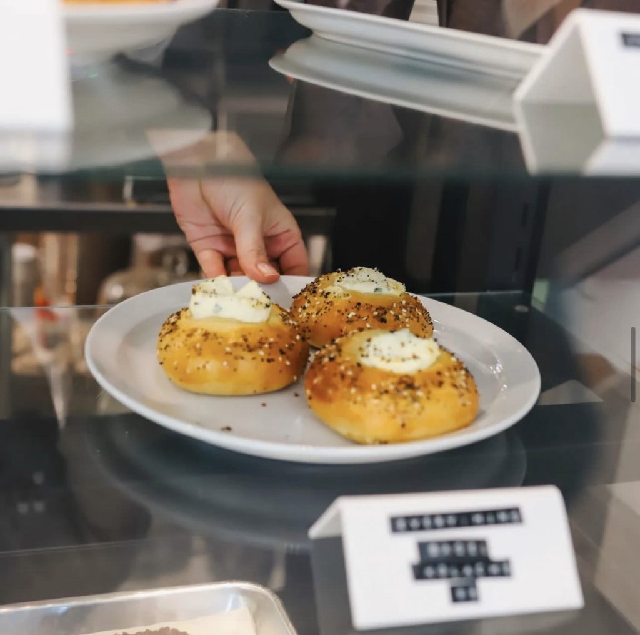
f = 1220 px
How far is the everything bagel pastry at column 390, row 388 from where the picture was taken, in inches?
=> 25.9 in.
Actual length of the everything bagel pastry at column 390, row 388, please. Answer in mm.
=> 94 mm.
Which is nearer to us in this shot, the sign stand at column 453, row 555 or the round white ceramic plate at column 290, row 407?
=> The sign stand.
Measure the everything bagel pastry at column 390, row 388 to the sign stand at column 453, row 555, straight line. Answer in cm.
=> 11.5 cm.
